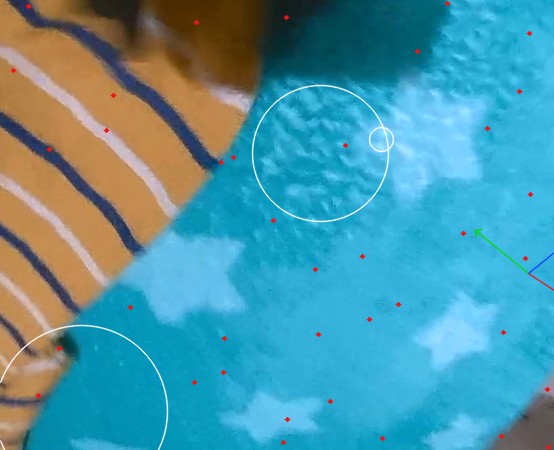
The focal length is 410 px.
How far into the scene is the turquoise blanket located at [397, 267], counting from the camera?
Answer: approximately 18.6 cm
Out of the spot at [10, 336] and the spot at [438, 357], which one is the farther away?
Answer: the spot at [438, 357]
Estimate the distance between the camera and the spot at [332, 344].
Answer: approximately 20.3 cm
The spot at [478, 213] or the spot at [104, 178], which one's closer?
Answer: the spot at [104, 178]
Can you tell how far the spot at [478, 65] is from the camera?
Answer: approximately 14.5 cm
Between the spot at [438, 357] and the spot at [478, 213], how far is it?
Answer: approximately 9.3 cm
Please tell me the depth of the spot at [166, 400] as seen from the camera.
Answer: approximately 21.3 cm
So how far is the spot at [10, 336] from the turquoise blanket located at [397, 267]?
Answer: approximately 18.7 cm
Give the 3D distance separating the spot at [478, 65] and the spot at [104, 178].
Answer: approximately 15.6 cm
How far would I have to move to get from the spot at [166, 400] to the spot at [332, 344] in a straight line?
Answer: approximately 9.7 cm
